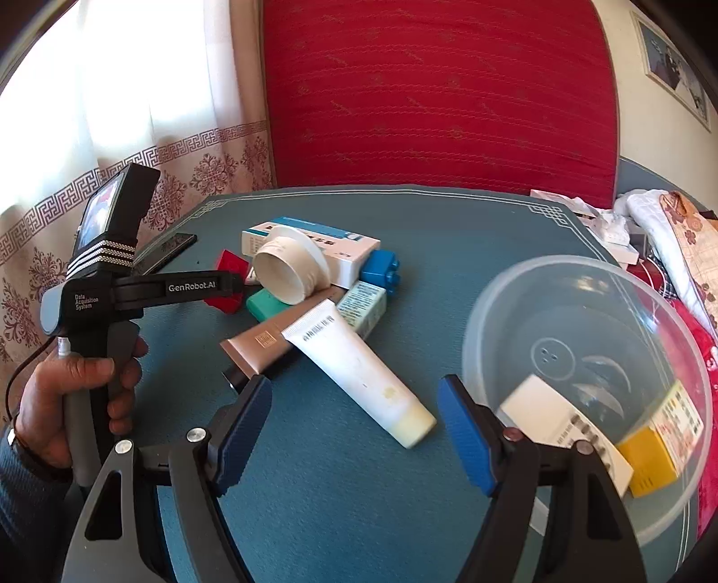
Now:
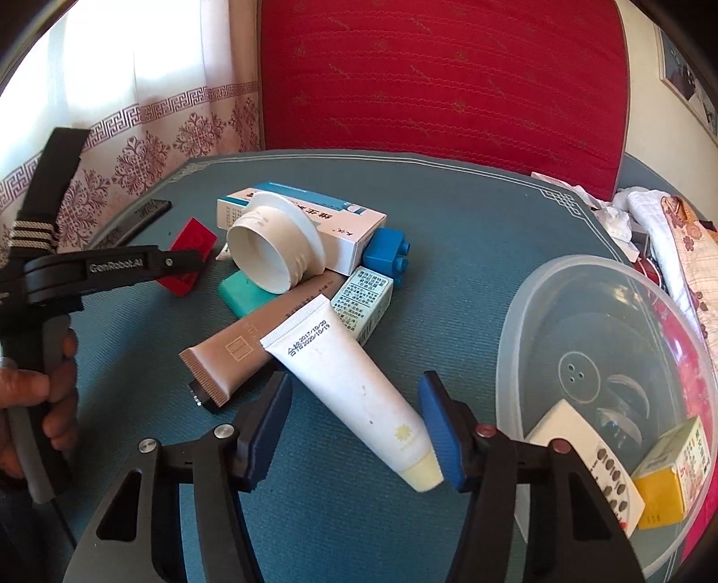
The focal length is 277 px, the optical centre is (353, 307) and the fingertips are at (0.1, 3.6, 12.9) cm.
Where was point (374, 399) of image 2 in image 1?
[366, 366]
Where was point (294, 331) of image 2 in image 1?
[307, 324]
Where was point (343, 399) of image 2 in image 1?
[343, 371]
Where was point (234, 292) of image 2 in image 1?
[259, 304]
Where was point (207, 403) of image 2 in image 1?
[239, 384]
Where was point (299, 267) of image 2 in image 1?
[310, 282]
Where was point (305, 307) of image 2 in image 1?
[315, 308]
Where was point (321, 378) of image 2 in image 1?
[327, 357]
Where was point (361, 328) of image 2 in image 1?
[359, 325]
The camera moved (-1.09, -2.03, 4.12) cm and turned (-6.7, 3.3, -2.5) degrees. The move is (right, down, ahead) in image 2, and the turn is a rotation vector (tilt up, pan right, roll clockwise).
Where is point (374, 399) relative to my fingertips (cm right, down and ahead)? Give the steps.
Same point in image 1: (366, 366)
Lens distortion: small
With the camera's turn undone = (366, 366) rotated by (6.7, -3.3, 2.5) degrees = (348, 333)
Shift in y = 333 - 399 = -66 px
Pixels from centre = 333 - 307 = 26 px
Depth = (focal length · move down - pixels from centre · move ahead) / shift = (277 · (-2.03) - 26 · 4.12) / (-66) = (-562.31 - 107.12) / (-66) = -669.43 / (-66) = 10.1 cm
Right of the camera = (x - centre x) · depth / focal length = (374 - 353) · 10.1 / 277 = 0.8 cm
Down from the camera = (y - centre y) · depth / focal length = (399 - 307) · 10.1 / 277 = 3.4 cm
From the fingertips = (right, down, depth) - fingertips = (0.8, 3.4, 10.1) - (0.1, 3.6, 12.9) = (0.7, -0.2, -2.8) cm
Between the fingers? maybe
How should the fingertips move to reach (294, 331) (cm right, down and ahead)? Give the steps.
Same point in image 1: (307, 324)
Lens distortion: small
With the camera's turn undone = (307, 324) rotated by (6.7, -3.3, 2.5) degrees = (290, 289)
Shift in y = 289 - 331 = -42 px
Pixels from centre = 289 - 307 = -18 px
Depth = (focal length · move down - pixels from centre · move ahead) / shift = (277 · (-2.03) - (-18) · 4.12) / (-42) = (-562.31 - (-74.16)) / (-42) = -488.15 / (-42) = 11.6 cm
Right of the camera = (x - centre x) · depth / focal length = (294 - 353) · 11.6 / 277 = -2.5 cm
Down from the camera = (y - centre y) · depth / focal length = (331 - 307) · 11.6 / 277 = 1.0 cm
From the fingertips = (right, down, depth) - fingertips = (-2.5, 1.0, 11.6) - (0.1, 3.6, 12.9) = (-2.6, -2.6, -1.3) cm
Between the fingers? no
